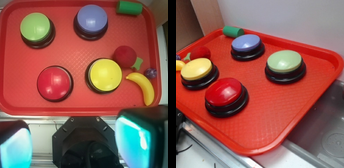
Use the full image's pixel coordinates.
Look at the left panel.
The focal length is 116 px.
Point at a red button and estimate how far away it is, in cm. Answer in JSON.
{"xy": [54, 83], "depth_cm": 24.2}
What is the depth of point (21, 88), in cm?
27.3
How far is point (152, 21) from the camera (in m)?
0.281
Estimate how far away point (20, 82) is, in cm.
27.4
